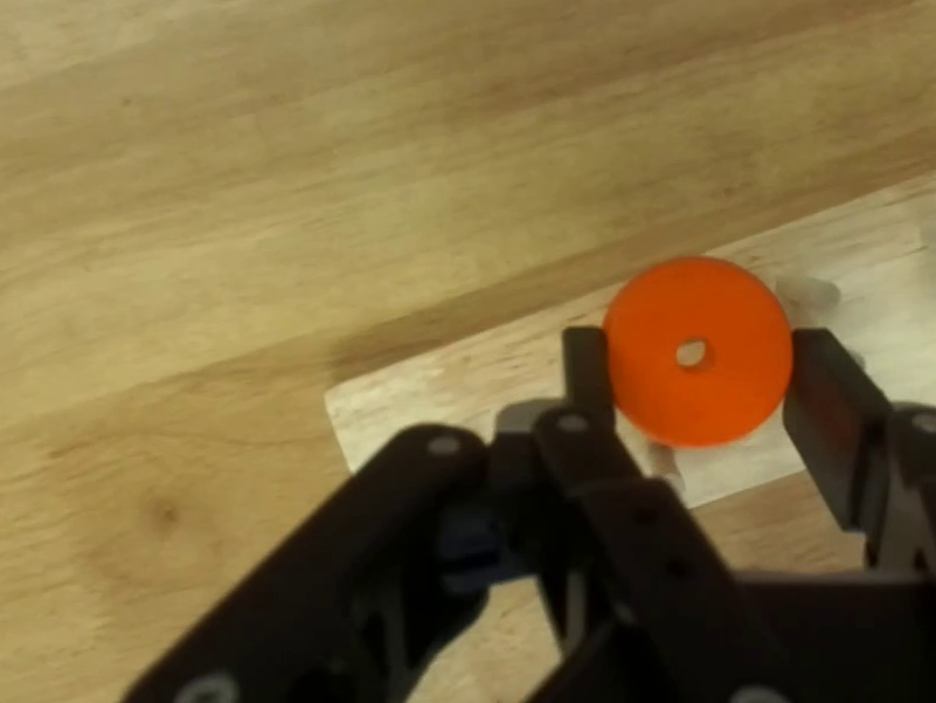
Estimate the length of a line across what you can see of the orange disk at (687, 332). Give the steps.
Real size: about 3.6 cm
Edge pixels: (655, 264), (738, 440)
Apparent size = sqrt((738 - 655)^2 + (440 - 264)^2) = 195 px
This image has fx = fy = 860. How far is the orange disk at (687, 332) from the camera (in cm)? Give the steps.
Distance from the camera = focal length * real size / apparent size = 860 * 3.6 / 195 = 15.9 cm
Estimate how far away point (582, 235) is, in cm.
20.1
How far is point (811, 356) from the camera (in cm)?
15.5
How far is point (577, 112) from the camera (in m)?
0.199
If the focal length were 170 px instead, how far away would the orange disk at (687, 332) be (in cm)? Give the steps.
Distance from the camera = focal length * real size / apparent size = 170 * 3.6 / 195 = 3.1 cm
